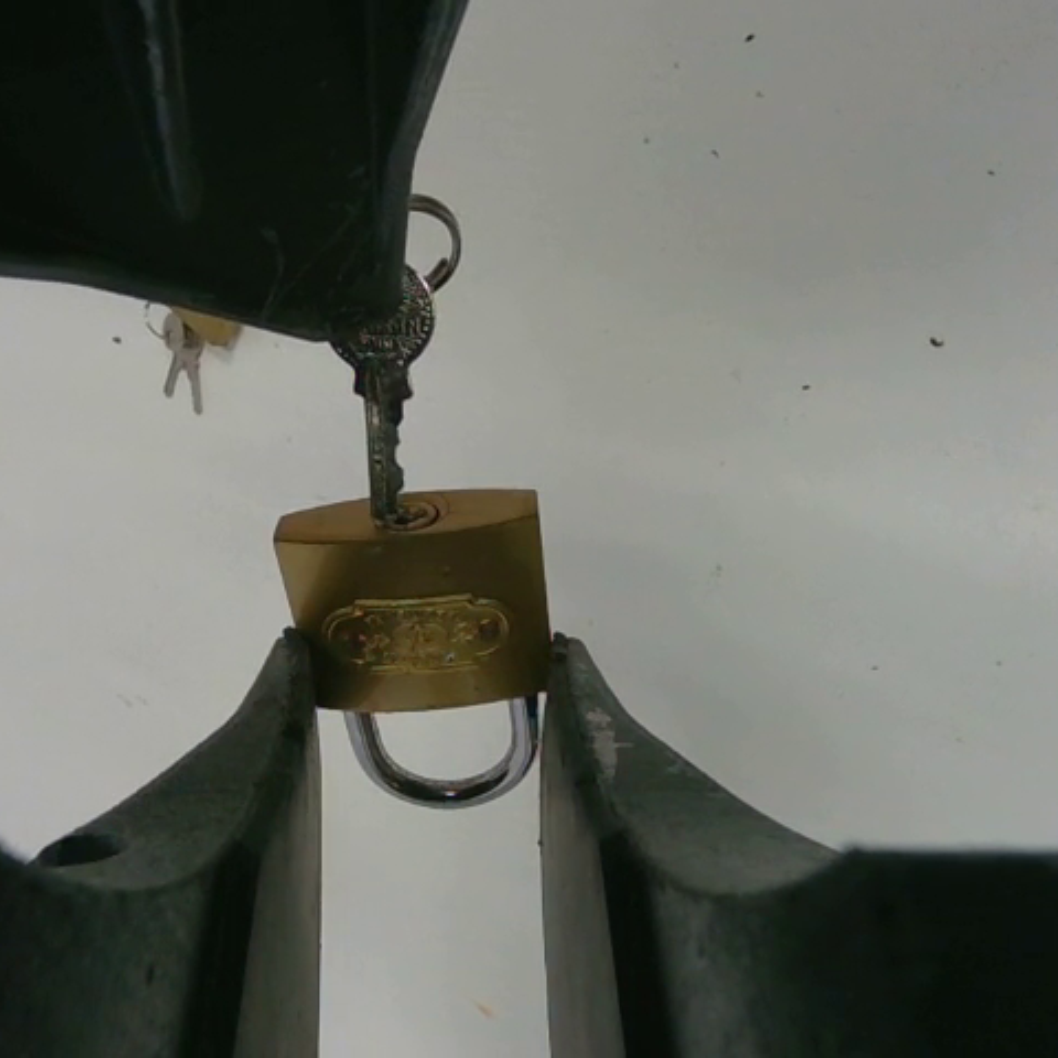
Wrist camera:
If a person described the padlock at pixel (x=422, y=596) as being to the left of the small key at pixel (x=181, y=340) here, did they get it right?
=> no
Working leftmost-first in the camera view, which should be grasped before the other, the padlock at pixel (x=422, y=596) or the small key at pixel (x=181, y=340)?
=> the small key
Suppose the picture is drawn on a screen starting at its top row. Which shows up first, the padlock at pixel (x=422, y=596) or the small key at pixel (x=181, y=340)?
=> the small key
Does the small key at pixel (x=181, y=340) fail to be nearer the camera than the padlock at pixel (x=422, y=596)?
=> yes
